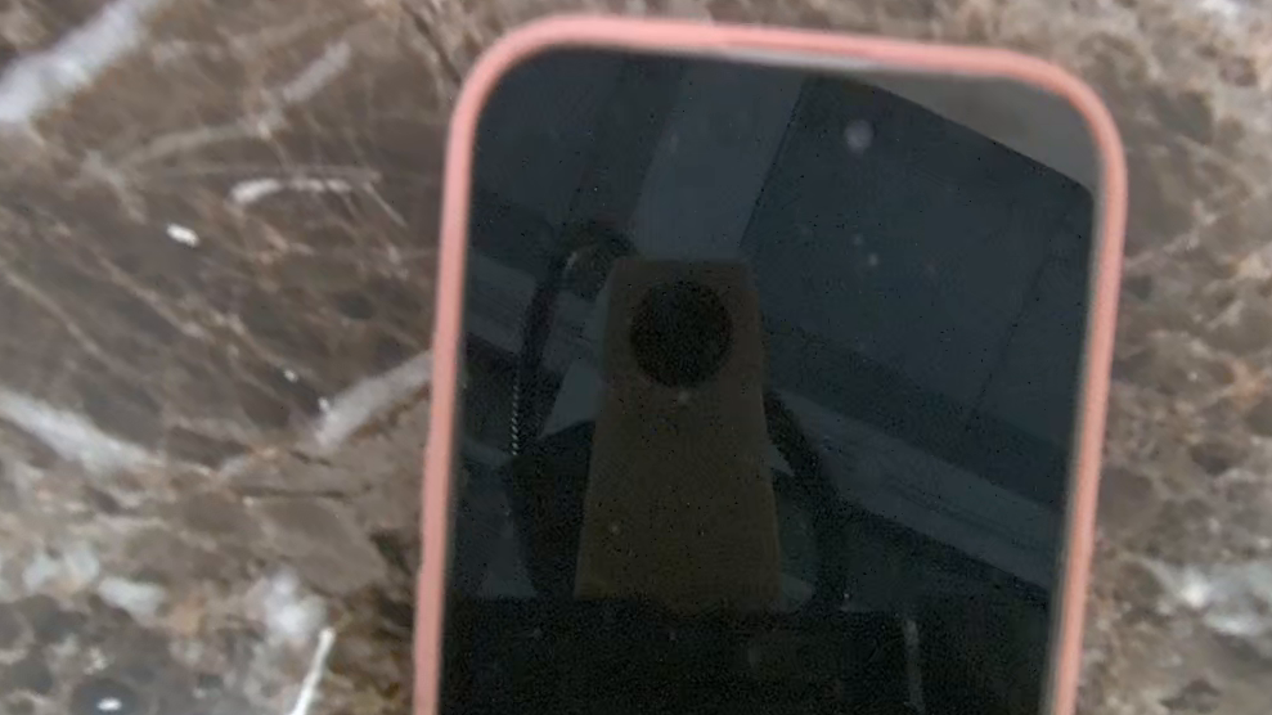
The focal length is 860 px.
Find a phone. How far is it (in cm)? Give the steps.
Location: (785, 246)
Endpoints: (419, 590), (1081, 633)
Span in pixels = sqrt((1081 - 419)**2 + (633 - 590)**2) = 663 px
True span ~ 7.9 cm
Distance = focal length * true span / span in pixels = 860 * 7.9 / 663 = 10.2 cm
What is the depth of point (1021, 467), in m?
0.101
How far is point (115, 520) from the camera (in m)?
0.106
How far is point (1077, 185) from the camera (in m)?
0.099
